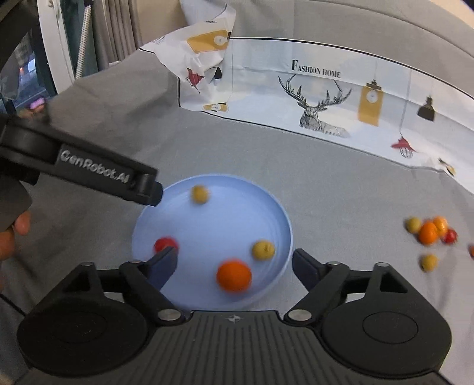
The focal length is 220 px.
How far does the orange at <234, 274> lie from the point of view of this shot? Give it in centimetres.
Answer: That's 21.8cm.
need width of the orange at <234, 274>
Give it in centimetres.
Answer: It measures about 3.7cm.
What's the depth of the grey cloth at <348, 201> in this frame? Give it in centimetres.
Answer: 31.9cm or so.
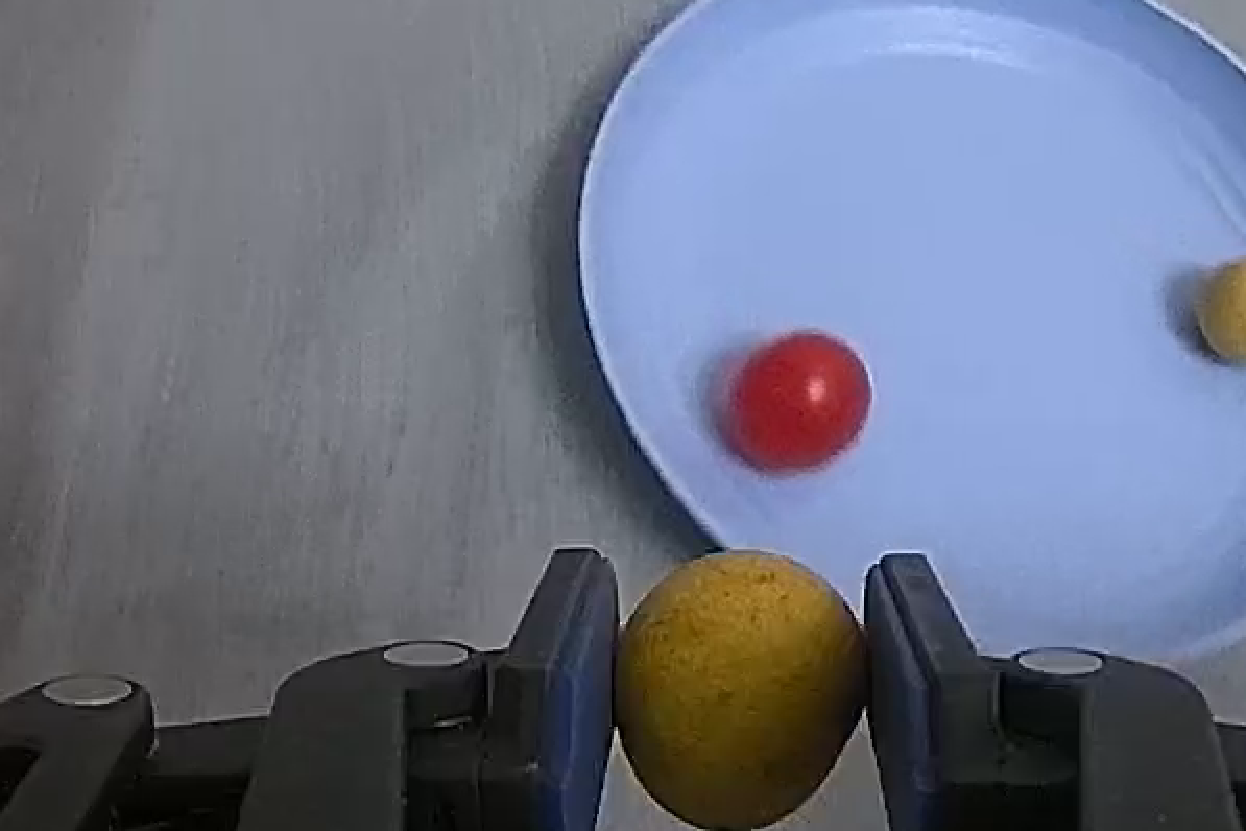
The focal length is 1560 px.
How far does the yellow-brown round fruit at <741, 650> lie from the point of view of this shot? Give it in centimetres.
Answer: That's 12.5cm.
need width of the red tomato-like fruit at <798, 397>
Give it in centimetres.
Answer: It measures about 3.0cm.
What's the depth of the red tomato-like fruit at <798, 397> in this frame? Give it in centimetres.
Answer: 31.6cm or so.
